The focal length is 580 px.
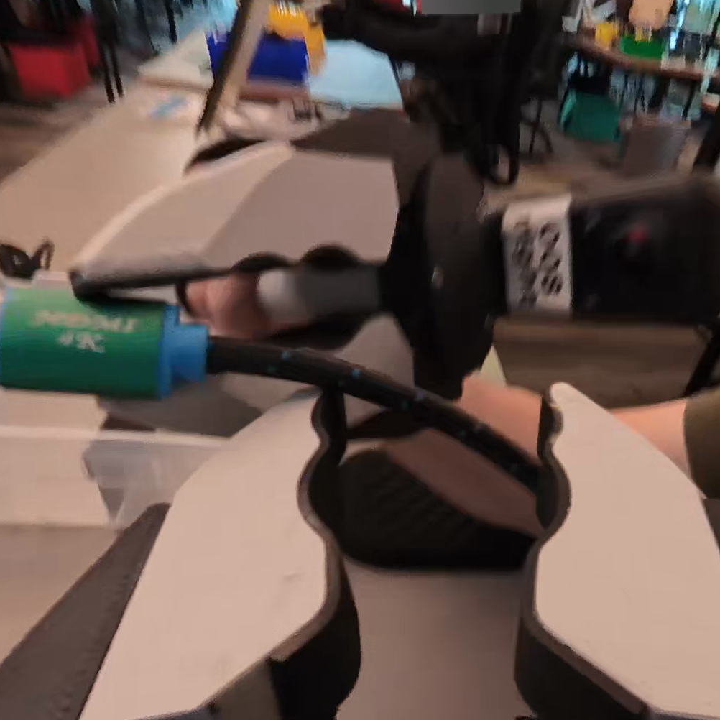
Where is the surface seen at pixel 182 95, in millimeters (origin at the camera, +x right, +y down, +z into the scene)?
(-467, -708, 1791)

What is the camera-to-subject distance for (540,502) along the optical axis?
9.9 cm

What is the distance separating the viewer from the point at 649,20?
4.371m

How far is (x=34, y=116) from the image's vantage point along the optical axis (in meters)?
3.941

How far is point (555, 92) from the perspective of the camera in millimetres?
4664

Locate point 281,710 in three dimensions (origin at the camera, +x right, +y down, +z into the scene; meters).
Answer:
(-0.009, 0.041, 0.066)

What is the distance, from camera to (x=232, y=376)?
0.416ft

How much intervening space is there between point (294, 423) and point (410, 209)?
96 mm

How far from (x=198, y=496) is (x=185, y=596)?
21 mm

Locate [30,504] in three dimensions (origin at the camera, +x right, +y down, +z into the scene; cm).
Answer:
(-22.8, 10.7, 44.0)

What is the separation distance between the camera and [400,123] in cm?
17.7

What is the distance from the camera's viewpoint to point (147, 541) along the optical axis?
87 mm

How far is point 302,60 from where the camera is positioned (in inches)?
76.96

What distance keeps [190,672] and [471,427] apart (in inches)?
2.91

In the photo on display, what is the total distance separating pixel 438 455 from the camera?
1.195 feet
